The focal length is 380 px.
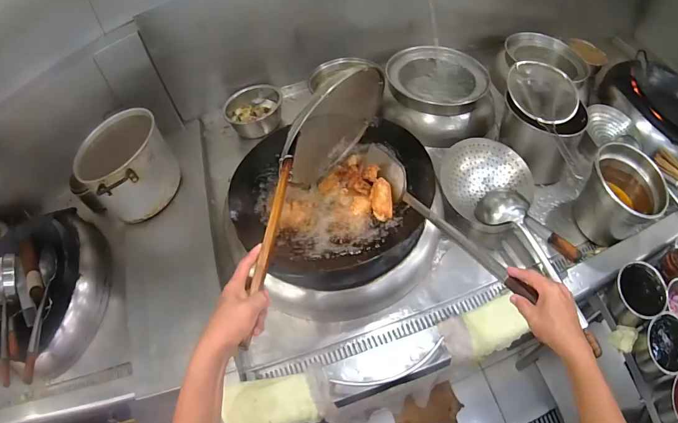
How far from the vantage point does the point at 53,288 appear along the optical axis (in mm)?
882

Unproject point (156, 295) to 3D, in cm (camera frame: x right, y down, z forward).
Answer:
(-45.8, 19.9, 85.9)

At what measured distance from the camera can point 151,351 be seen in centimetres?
80.4

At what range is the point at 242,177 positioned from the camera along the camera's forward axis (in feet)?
2.845

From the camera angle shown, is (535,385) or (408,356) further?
(535,385)

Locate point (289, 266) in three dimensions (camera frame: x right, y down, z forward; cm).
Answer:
(-9.6, 10.4, 72.5)

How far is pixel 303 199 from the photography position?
2.729 feet

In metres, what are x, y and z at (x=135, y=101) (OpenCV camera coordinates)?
(-0.680, -0.385, 1.115)

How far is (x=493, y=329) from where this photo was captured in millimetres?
731

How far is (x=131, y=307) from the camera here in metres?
0.880

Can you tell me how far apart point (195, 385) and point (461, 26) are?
167.6 centimetres

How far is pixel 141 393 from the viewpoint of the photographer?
0.764 m

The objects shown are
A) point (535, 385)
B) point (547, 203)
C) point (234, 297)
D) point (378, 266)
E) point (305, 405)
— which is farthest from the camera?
point (535, 385)

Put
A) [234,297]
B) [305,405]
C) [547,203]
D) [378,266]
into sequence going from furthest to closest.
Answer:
[547,203], [378,266], [305,405], [234,297]

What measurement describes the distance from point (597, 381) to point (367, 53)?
121.5 centimetres

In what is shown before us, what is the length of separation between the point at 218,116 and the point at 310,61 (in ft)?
1.312

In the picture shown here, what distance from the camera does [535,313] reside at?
453 mm

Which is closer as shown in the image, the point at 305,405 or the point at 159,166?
the point at 305,405

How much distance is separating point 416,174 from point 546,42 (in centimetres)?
96.8

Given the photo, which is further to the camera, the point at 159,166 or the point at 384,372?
the point at 159,166

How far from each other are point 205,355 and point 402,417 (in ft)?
4.212

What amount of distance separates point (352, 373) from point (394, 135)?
1.817ft

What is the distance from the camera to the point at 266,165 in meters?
0.927
